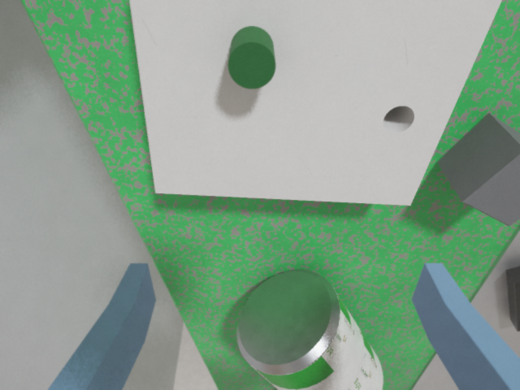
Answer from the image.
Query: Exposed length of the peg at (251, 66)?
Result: 1.7 cm
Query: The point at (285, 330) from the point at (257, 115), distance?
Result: 14.3 cm
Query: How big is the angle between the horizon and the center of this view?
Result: 50°
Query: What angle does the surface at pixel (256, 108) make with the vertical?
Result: 90°
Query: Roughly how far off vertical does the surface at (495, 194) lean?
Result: 90°
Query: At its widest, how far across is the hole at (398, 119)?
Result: 1.3 cm
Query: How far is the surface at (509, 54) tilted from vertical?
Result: 90°
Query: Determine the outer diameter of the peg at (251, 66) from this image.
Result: 1.6 cm
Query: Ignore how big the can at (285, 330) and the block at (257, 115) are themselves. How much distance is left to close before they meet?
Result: 7.7 cm
